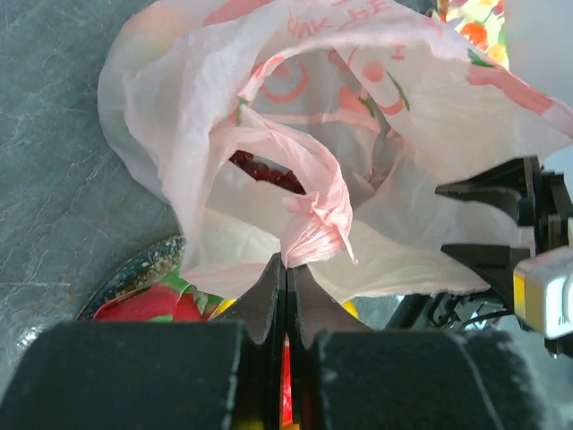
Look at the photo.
[request] Now determine: the surface at (24,15) or the surface at (269,89), which is farther from the camera?
(A) the surface at (269,89)
(B) the surface at (24,15)
[reply] A
[request] Is the surface at (108,252) nearer the camera than the surface at (326,181), or is it the reverse?
(A) the surface at (108,252)
(B) the surface at (326,181)
[reply] B
[request] Between the surface at (472,307) and the surface at (16,381), which is at greater depth?
(A) the surface at (472,307)
(B) the surface at (16,381)
[reply] A
[request] Report the depth value at the surface at (313,238).
(A) 0.137 m
(B) 0.054 m
(C) 0.086 m
(D) 0.219 m
[reply] A
[request] need distance the surface at (108,252) to the surface at (24,15)
(A) 0.208 m
(B) 0.742 m
(C) 0.318 m
(D) 0.486 m
[reply] A
